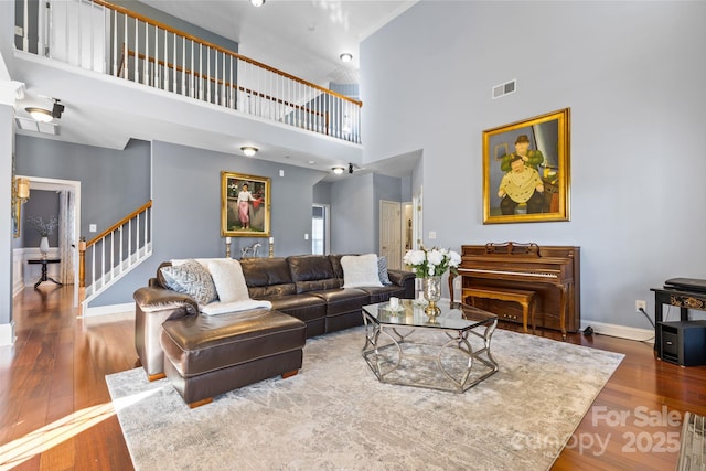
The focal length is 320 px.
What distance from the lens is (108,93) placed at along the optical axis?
3.87 m

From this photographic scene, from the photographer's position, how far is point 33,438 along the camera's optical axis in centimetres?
170

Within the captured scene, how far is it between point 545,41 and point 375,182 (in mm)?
4211

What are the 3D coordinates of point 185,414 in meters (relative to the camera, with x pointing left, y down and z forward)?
(1.00, 1.07, 1.93)

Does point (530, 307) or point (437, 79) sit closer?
point (530, 307)

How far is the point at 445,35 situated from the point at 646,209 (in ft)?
12.1

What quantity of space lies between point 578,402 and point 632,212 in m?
2.36

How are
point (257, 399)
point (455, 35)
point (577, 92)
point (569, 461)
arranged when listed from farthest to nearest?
point (455, 35)
point (577, 92)
point (257, 399)
point (569, 461)

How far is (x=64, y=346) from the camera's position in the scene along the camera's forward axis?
10.4 feet

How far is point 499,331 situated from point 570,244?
132cm

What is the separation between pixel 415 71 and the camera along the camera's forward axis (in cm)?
550

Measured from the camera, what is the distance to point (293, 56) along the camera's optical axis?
7.31 meters

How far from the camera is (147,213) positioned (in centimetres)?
524

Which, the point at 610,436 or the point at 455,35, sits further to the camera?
the point at 455,35

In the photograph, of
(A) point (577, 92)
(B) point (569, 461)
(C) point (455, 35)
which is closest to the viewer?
(B) point (569, 461)

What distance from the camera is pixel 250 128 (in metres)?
5.09

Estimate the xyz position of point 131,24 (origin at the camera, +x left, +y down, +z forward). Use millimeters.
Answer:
(3800, -3620, 5543)

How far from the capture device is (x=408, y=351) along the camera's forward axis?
9.77ft

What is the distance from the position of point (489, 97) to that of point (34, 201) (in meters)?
9.98

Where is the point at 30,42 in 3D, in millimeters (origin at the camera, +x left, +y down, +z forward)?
(4575, -2737, 4574)

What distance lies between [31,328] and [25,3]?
3.58 metres

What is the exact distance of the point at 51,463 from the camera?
150cm

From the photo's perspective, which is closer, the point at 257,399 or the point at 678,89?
the point at 257,399
